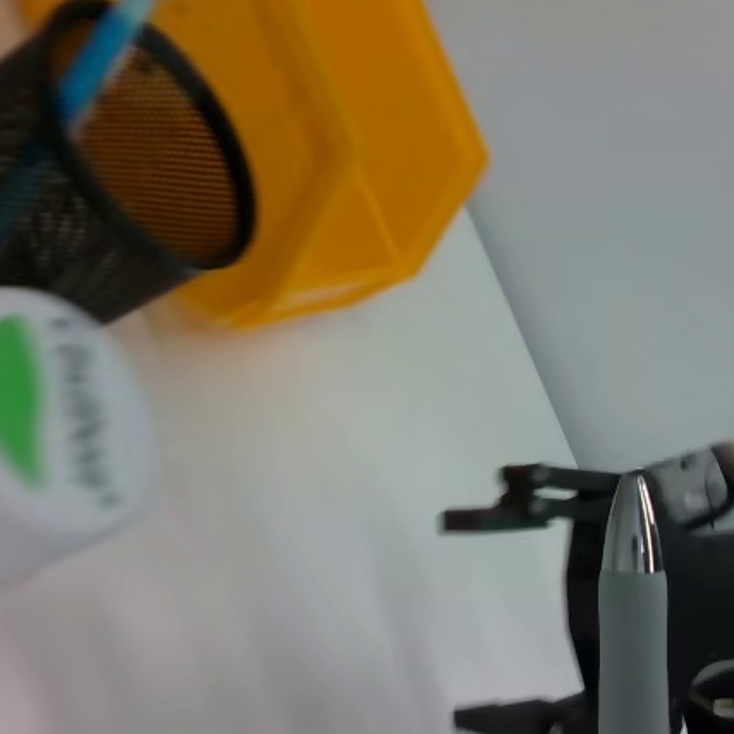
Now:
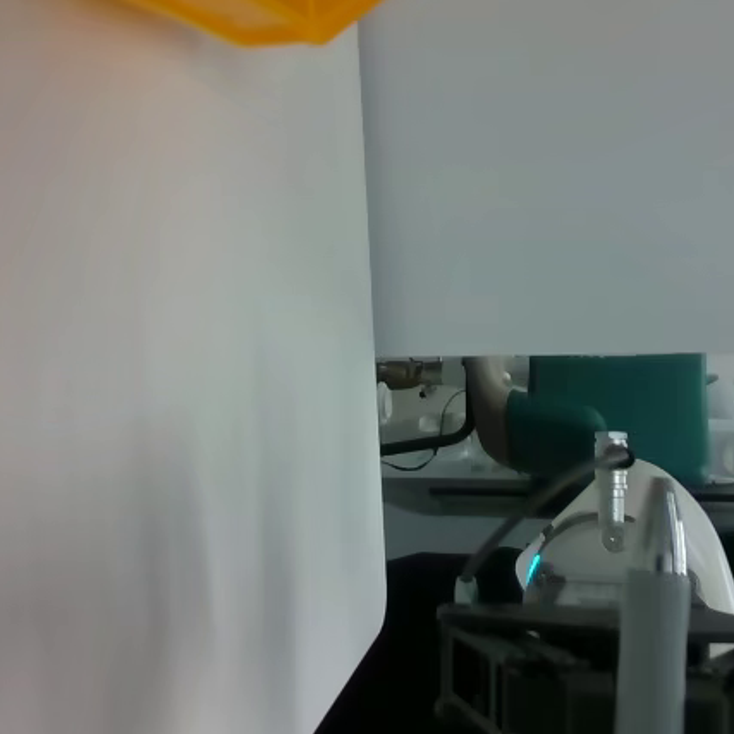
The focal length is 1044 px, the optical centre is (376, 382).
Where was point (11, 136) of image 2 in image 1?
[188, 472]
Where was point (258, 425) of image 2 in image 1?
[485, 604]
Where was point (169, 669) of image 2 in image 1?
out of view
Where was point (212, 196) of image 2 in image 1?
[373, 426]
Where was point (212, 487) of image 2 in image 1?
[457, 680]
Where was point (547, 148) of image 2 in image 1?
[677, 241]
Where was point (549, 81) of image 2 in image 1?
[655, 183]
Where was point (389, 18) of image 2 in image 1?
[491, 184]
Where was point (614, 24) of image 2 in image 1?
[696, 111]
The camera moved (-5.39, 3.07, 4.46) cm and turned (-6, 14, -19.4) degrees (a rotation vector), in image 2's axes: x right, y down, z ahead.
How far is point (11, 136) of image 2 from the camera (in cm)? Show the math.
In image 1: (188, 472)
Lens distortion: small
Without the rotation = (188, 472) rotated by (6, -14, 19.4) degrees = (-91, 249)
Shift in y = 249 - 136 = 113 px
Pixels from centre = 249 - 382 = -133 px
Depth = (focal length · move down - pixels from centre · move ahead) / shift = (1044 · 3.07 - (-133) · 4.46) / 113 = (3205.08 - (-593.18)) / 113 = 3798.26 / 113 = 33.6 cm
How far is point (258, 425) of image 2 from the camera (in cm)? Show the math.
In image 1: (485, 604)
Lens distortion: small
Without the rotation = (485, 604) rotated by (6, -14, 19.4) degrees = (172, 476)
Shift in x = 172 - 258 = -86 px
Pixels from centre = 172 - 376 = -204 px
Depth = (focal length · move right - pixels from centre · move ahead) / shift = (1044 · (-5.39) - (-204) · 4.46) / (-86) = (-5627.16 - (-909.84)) / (-86) = -4717.32 / (-86) = 54.9 cm
